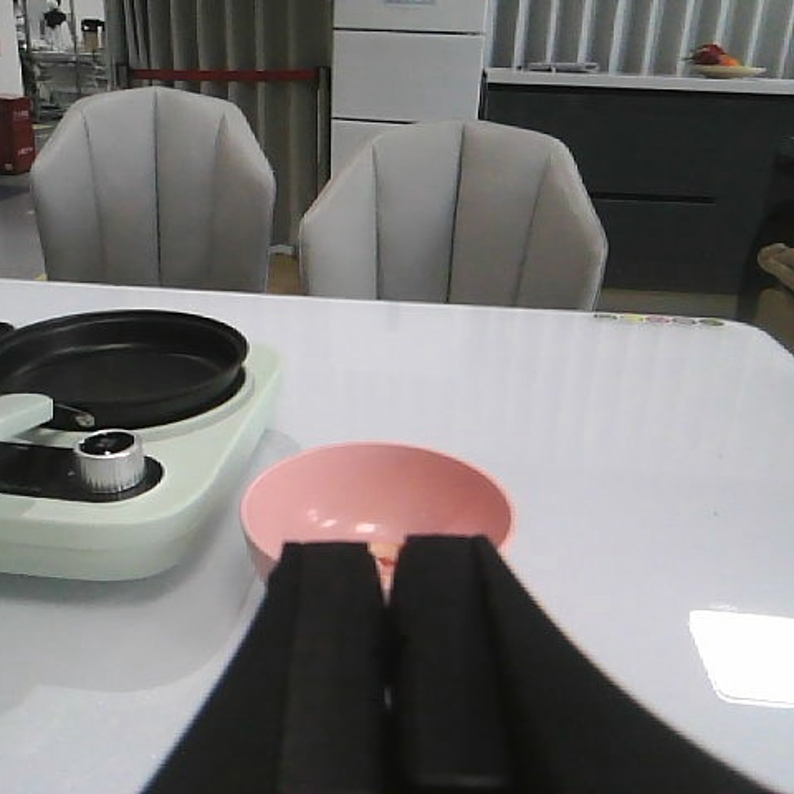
Input: Is the separation between the pink bowl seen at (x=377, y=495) and the tool tip below 30 inches?
Output: yes
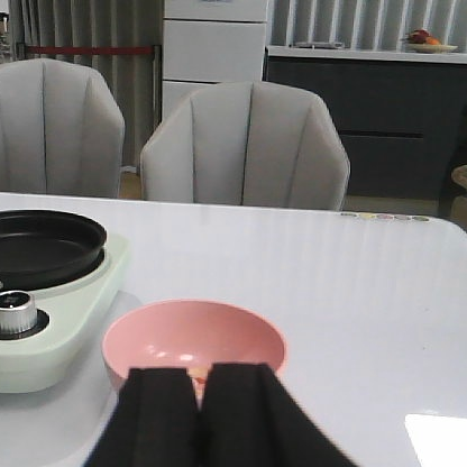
Input: Is the separation between the bowl seen at (x=181, y=333) and the tool tip below 30 inches?
Output: yes
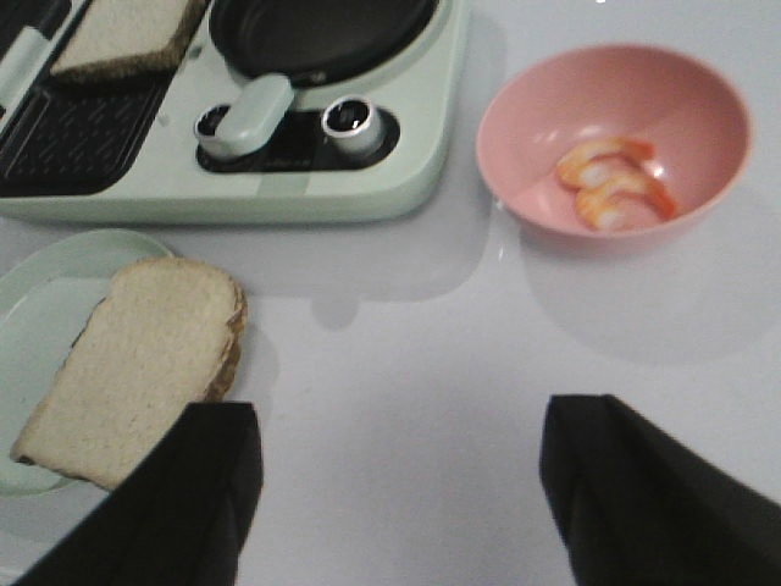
Input: Is the separation between the pink bowl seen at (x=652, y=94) and the tool tip below 20 inches?
Output: yes
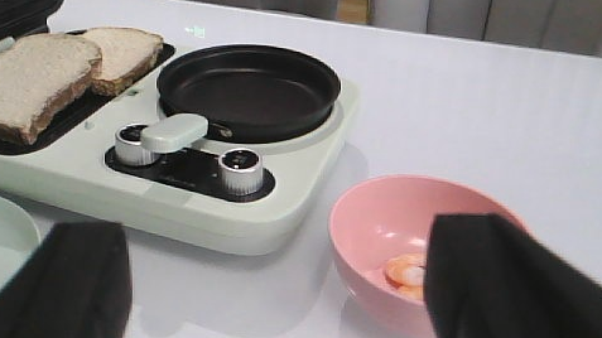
Input: Is the separation between the bowl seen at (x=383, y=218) and the tool tip below 5 inches?
Output: no
